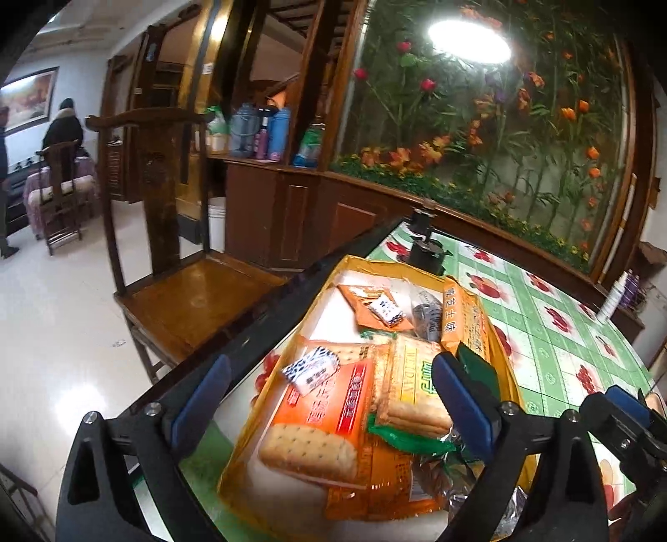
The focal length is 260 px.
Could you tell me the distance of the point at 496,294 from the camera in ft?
1.389

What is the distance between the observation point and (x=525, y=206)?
1.075 m

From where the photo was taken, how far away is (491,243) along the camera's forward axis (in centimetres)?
115.2

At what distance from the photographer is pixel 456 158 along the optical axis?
3.684 feet

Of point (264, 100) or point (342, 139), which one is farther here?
point (264, 100)

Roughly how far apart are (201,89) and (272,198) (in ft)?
3.775

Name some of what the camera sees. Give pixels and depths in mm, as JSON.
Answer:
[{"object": "small white candy", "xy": [311, 369], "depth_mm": 158}, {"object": "yellow tray", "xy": [346, 267], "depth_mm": 326}, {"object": "orange cracker pack", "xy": [329, 421], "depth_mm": 135}, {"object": "flower display", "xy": [480, 125], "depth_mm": 982}, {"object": "wooden chair", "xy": [184, 292], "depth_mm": 655}, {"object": "yellow biscuit pack", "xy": [411, 396], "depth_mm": 147}]

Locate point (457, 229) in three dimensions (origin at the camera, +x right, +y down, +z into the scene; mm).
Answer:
(657, -269, 1205)

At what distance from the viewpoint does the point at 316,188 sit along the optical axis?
4.706ft

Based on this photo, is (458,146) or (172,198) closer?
(172,198)

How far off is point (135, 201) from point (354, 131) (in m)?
3.002

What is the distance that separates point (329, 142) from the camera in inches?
51.66

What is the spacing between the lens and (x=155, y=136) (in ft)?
1.690

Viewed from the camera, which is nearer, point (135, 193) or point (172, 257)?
point (172, 257)

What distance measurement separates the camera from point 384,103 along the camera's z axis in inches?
45.33

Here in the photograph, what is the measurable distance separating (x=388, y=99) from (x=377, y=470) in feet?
5.007

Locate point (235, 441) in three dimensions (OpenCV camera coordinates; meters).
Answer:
(-0.060, 0.101, 0.129)

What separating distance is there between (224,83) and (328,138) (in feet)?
3.596
